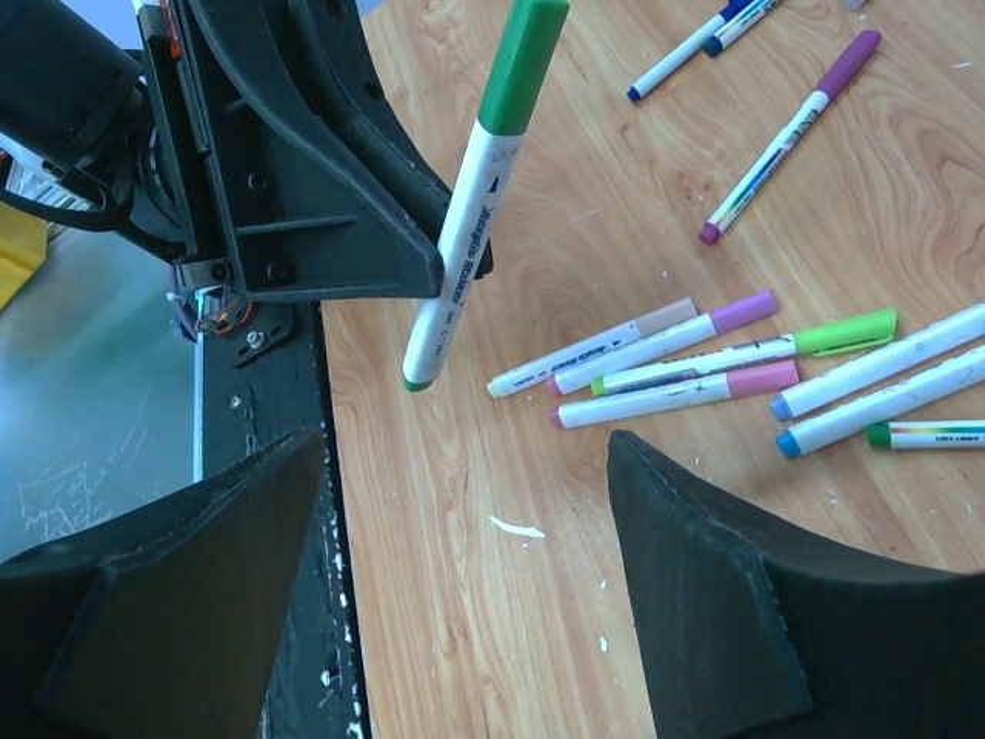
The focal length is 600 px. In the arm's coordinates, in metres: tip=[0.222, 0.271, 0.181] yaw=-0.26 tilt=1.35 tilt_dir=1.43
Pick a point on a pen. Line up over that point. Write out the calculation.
Pen: at (859, 50)
Spot straight below the gripper: (633, 547)
Gap right in the picture ≈ 0.152 m
Gap up in the picture ≈ 0.244 m
Picture right, in the arm's axes = (cos(yaw), sin(yaw)) = (cos(-0.26), sin(-0.26)) = (0.966, -0.257)
Picture up, in the arm's axes = (-sin(yaw), cos(yaw)) = (0.257, 0.966)
Move = gap right × picture right + gap up × picture up = 0.152 × (0.966, -0.257) + 0.244 × (0.257, 0.966) = (0.210, 0.197) m
Target = tip + move = (0.222, 0.271) + (0.210, 0.197) = (0.432, 0.468) m
Distance to move = √(0.210² + 0.197²) = 0.288 m
Lined up before moving (within 0.02 m)? 0.288 ≥ 0.02, so no
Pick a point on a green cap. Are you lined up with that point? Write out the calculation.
Green cap: at (534, 22)
Spot straight below the gripper: (633, 547)
Gap right in the picture ≈ 0.041 m (as if seen from straight overhead; perspective puts the point's pixel left of the landing spot)
Gap up in the picture ≈ 0.074 m
Picture right, in the arm's axes = (cos(yaw), sin(yaw)) = (cos(-0.26), sin(-0.26)) = (0.966, -0.257)
Picture up, in the arm's axes = (-sin(yaw), cos(yaw)) = (0.257, 0.966)
Move = gap right × picture right + gap up × picture up = 0.041 × (0.966, -0.257) + 0.074 × (0.257, 0.966) = (0.059, 0.061) m
Target = tip + move = (0.222, 0.271) + (0.059, 0.061) = (0.281, 0.332) m
Distance to move = √(0.059² + 0.061²) = 0.085 m
Lined up (within 0.02 m)? 0.085 ≥ 0.02, so no
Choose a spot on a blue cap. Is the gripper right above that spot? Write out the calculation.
Blue cap: at (788, 445)
Spot straight below the gripper: (633, 547)
Gap right in the picture ≈ 0.075 m
Gap up in the picture ≈ 0.037 m
Picture right, in the arm's axes = (cos(yaw), sin(yaw)) = (cos(-0.26), sin(-0.26)) = (0.966, -0.257)
Picture up, in the arm's axes = (-sin(yaw), cos(yaw)) = (0.257, 0.966)
Move = gap right × picture right + gap up × picture up = 0.075 × (0.966, -0.257) + 0.037 × (0.257, 0.966) = (0.082, 0.016) m
Target = tip + move = (0.222, 0.271) + (0.082, 0.016) = (0.304, 0.287) m
Distance to move = √(0.082² + 0.016²) = 0.084 m
Lined up (within 0.02 m)? 0.084 ≥ 0.02, so no
